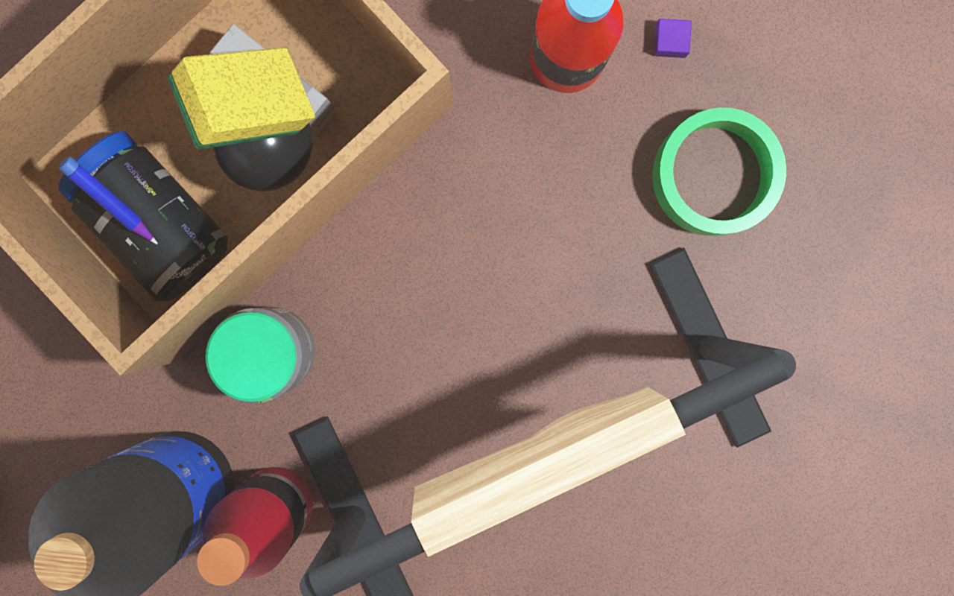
closer to camera (the sponge at column 240, row 97 vs the point at column 760, row 182) ... the sponge at column 240, row 97
distance camera to the jar at column 260, row 354 ... 993 millimetres
Euclidean the point at column 166, row 387–the sponge at column 240, row 97 ... 286 millimetres
lens-to-block at column 672, row 38 distance ... 1073 millimetres
